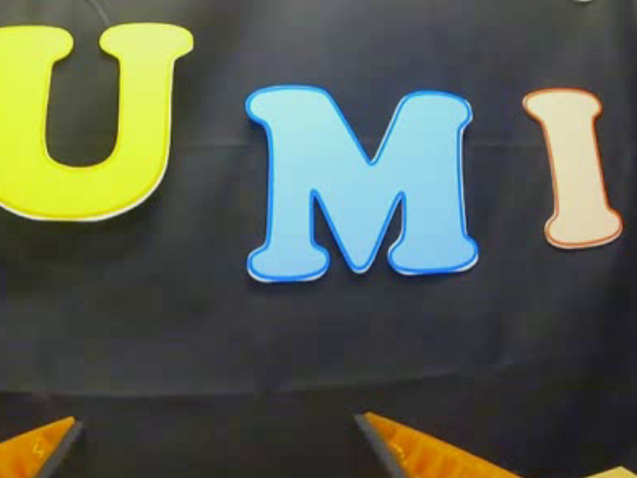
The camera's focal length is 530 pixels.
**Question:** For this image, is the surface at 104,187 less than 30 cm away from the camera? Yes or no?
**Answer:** No

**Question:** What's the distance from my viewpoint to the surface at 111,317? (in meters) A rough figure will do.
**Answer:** Roughly 0.63 m from the viewpoint.

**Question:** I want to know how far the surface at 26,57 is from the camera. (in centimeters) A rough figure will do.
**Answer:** About 60 cm from the camera.

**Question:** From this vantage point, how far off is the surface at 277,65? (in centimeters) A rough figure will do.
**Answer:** Approximately 71 cm.

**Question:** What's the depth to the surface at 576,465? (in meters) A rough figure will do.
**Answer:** I'd say 0.80 m.

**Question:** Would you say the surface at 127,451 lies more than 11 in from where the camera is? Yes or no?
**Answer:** Yes

